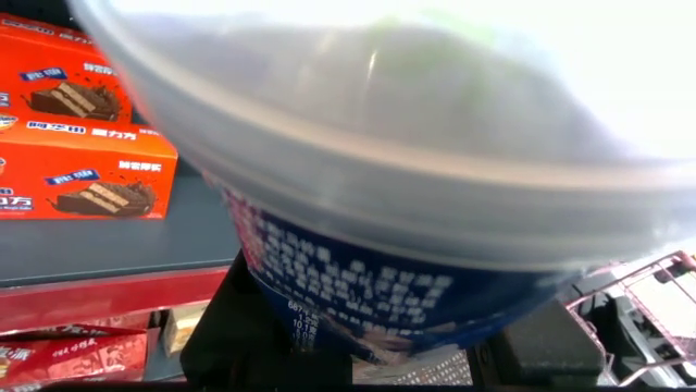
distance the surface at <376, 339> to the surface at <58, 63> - 42.5 cm
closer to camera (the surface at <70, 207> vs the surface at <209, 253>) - The surface at <70, 207>
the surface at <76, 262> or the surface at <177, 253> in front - The surface at <76, 262>
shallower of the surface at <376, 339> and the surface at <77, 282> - The surface at <376, 339>
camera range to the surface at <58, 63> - 34.8 cm
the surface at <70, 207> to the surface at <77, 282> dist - 7.2 cm
